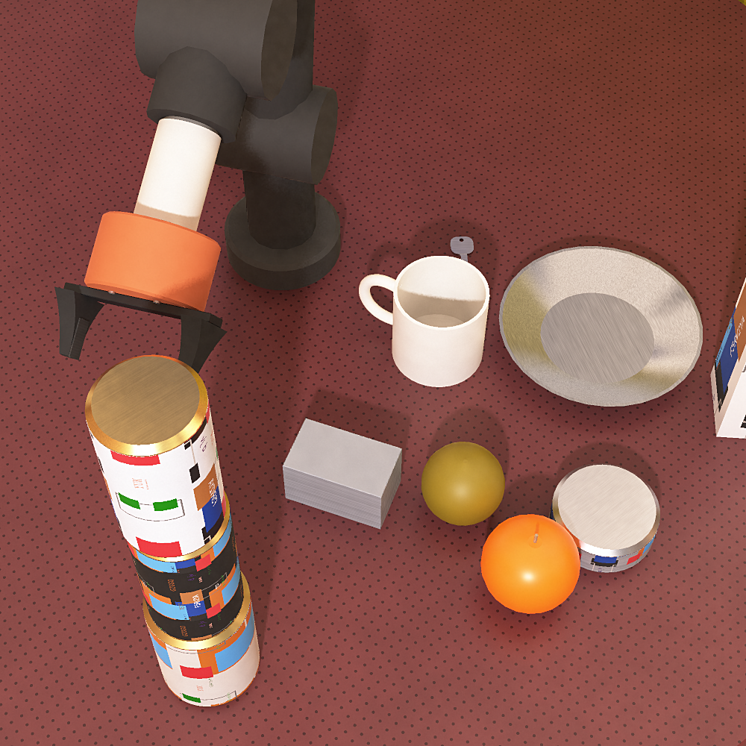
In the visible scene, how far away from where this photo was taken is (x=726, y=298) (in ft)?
3.953

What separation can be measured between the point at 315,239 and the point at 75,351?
0.362m

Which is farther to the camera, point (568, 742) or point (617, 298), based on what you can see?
point (617, 298)

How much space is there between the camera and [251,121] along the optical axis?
107.3cm

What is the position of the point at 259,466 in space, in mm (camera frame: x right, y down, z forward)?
(-94, 78, 1098)

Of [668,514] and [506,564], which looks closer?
[506,564]

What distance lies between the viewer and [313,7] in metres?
1.029

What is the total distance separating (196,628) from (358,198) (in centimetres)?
53.9

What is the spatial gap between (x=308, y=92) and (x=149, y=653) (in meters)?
0.463

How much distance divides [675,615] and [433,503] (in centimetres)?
20.6

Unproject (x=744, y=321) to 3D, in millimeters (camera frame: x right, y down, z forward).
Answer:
(294, -41, 1043)

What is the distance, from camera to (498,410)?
1.132 metres

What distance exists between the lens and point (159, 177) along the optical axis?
2.838ft

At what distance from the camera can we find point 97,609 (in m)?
1.021

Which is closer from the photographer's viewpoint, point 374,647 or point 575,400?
point 374,647

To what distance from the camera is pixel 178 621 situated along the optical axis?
0.860m

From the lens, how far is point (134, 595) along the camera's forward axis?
1.028 metres
